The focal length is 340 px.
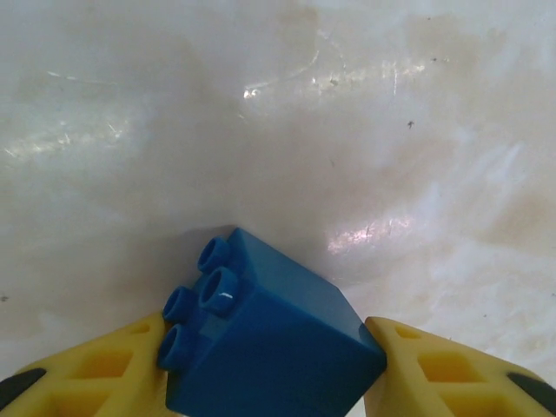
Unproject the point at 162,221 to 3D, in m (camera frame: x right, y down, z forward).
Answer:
(-0.028, 0.003, 0.088)

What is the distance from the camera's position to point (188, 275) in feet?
0.311

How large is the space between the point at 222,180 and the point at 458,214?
77 millimetres

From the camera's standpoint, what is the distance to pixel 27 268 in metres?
0.084

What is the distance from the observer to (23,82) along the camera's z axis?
0.236 ft

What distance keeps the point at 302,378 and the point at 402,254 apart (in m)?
0.054

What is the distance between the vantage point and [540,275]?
0.130 m

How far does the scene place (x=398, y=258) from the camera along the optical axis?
111 mm

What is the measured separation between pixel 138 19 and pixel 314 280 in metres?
0.077

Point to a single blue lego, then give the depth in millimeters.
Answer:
(278, 339), 73 millimeters

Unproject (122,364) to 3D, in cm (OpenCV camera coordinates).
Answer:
(-3.2, 3.2, 7.1)

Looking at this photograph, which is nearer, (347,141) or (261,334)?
(261,334)

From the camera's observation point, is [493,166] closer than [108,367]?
No

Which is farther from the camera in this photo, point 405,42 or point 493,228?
point 493,228

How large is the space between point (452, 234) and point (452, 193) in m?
0.015

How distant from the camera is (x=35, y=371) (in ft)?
0.207

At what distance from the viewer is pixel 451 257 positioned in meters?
0.116

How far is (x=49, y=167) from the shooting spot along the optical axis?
7.8 centimetres
